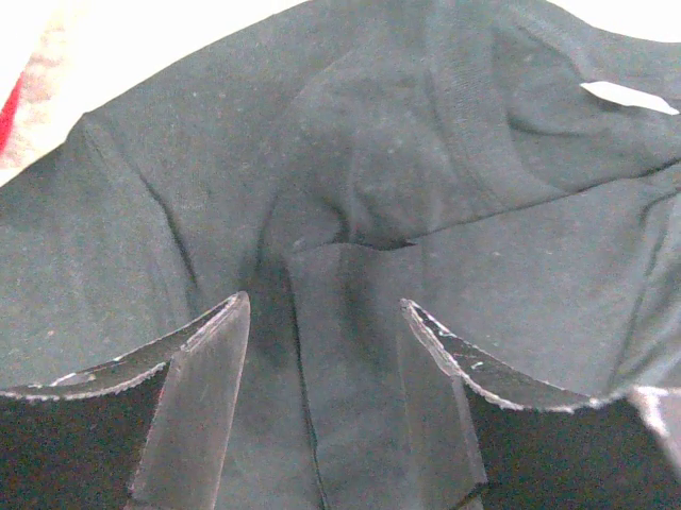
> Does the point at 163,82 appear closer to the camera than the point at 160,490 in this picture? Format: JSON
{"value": false}
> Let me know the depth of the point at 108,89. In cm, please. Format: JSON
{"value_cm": 15.9}
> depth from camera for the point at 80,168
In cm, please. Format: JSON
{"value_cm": 16.2}
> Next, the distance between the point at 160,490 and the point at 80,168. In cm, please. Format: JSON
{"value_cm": 13.3}
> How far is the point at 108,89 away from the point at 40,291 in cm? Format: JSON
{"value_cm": 8.5}
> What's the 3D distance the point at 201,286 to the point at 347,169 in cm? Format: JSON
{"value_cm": 8.1}
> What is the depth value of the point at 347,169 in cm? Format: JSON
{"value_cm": 18.3}
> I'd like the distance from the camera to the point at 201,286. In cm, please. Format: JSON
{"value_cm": 17.9}
